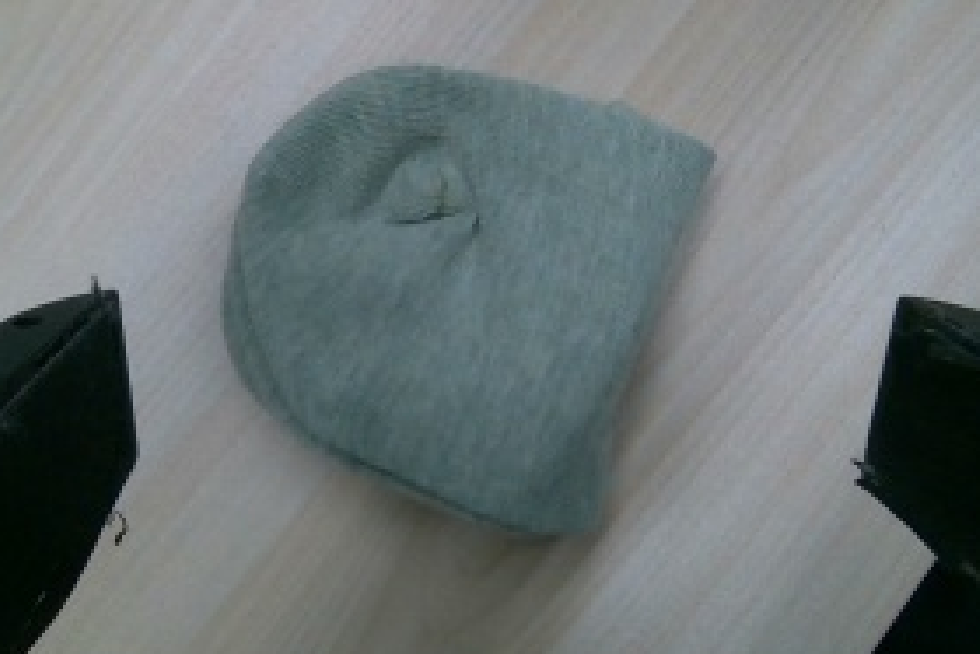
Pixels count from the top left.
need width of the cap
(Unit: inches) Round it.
3 inches
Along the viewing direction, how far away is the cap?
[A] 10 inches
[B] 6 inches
B
